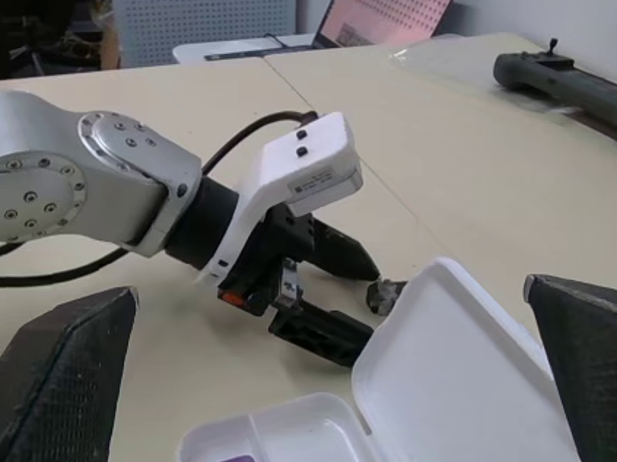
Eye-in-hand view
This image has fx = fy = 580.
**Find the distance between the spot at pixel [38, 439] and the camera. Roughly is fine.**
~6cm.

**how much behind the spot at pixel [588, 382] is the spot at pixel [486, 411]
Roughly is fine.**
~15cm.

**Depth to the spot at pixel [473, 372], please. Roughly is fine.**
~24cm.

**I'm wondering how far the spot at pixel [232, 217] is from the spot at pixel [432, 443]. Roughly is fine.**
~14cm.

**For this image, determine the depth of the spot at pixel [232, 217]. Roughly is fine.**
~29cm.

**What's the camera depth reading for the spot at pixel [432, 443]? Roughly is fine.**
~25cm.

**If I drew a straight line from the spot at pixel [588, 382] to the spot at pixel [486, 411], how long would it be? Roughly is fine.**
~16cm.

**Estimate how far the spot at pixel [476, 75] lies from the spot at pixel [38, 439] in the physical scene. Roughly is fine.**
~74cm.

